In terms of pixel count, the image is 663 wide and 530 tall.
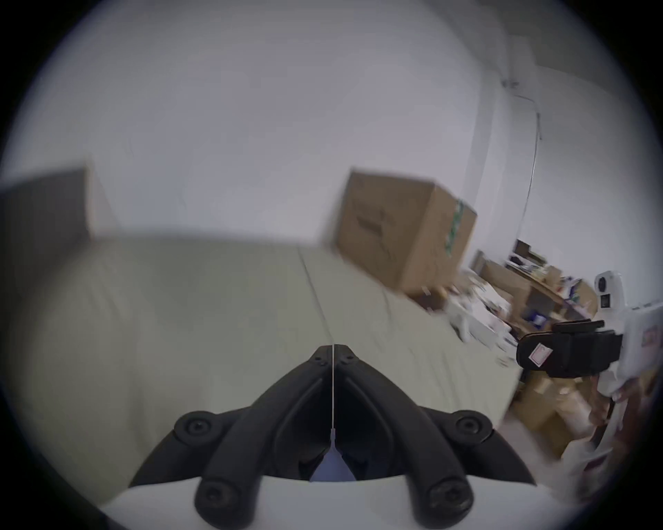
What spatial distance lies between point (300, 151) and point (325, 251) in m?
0.58

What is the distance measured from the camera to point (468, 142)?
4.975 feet

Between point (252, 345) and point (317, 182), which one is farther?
point (317, 182)

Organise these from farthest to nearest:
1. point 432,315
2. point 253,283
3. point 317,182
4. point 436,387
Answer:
point 317,182
point 432,315
point 253,283
point 436,387

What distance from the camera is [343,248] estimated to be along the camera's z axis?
1192 millimetres

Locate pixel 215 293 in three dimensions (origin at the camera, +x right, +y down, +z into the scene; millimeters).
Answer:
(-332, 80, 495)

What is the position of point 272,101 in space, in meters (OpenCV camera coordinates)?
(-0.295, -0.821, 0.727)

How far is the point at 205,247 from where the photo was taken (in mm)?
744

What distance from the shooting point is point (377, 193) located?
0.95 meters

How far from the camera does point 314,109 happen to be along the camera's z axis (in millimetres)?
838

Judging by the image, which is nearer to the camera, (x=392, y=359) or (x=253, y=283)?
(x=392, y=359)

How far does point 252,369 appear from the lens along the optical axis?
12.73 inches

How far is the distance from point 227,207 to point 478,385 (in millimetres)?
1237

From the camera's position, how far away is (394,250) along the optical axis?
84.4 centimetres

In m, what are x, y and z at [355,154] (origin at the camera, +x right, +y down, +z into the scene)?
(0.148, -0.688, 1.080)

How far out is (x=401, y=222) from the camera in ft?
2.67

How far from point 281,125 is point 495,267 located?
189.9 centimetres

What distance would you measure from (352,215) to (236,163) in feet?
2.30

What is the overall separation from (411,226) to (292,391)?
815 mm

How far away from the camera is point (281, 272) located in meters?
0.74

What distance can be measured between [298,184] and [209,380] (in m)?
0.99

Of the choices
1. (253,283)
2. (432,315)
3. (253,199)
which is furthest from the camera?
(253,199)

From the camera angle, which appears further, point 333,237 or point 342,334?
point 333,237
